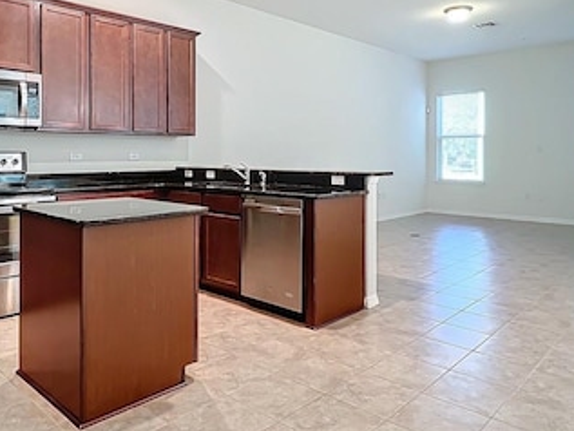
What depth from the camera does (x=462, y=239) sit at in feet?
22.9

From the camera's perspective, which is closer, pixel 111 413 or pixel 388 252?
pixel 111 413

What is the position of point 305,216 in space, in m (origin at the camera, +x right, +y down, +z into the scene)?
(0.12, -0.02, 3.44)

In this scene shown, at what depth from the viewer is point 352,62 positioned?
782 cm

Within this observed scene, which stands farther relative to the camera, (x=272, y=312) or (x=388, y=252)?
(x=388, y=252)

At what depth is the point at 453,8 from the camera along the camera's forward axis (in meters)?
6.03

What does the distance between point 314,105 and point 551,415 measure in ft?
17.9

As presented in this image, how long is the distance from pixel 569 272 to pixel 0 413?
5004 millimetres

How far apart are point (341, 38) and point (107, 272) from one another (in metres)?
6.33

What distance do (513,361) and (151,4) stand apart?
458cm

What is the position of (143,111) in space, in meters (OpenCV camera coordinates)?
(-1.39, -1.04, 4.68)

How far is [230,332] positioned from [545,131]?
732 cm

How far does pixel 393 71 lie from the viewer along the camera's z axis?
8.81 meters

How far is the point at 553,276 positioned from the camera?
4988 mm

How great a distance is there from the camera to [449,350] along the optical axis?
3.16 meters

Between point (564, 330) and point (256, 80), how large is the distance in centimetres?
433

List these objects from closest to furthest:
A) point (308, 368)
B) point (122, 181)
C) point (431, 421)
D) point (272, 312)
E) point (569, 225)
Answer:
point (431, 421)
point (308, 368)
point (272, 312)
point (122, 181)
point (569, 225)

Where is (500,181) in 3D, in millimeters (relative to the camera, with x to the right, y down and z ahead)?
(3899, -673, 9080)

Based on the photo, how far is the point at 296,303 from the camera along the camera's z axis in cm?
361

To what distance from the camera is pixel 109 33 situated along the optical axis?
433 centimetres

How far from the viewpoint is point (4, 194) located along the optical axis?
141 inches

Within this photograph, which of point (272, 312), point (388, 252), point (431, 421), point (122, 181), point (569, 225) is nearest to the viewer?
point (431, 421)
